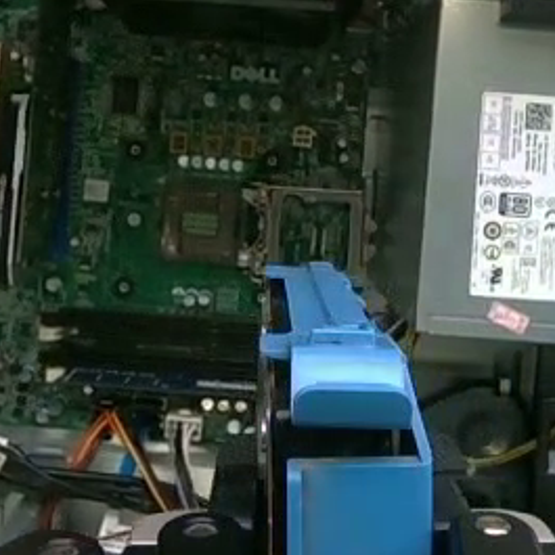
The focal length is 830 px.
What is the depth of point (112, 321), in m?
0.447
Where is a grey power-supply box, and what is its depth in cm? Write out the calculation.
Position in the image: (535, 185)
Edge pixels: (523, 336), (549, 0)
Apparent span = sqrt((549 - 523)**2 + (336 - 0)**2) = 337 px
True span ~ 12.7 cm
Depth = focal length * true span / apparent span = 830 * 12.7 / 337 = 31.3 cm
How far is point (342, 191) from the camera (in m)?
0.441
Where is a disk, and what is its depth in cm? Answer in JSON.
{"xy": [344, 417], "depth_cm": 12.7}
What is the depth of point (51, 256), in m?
0.450
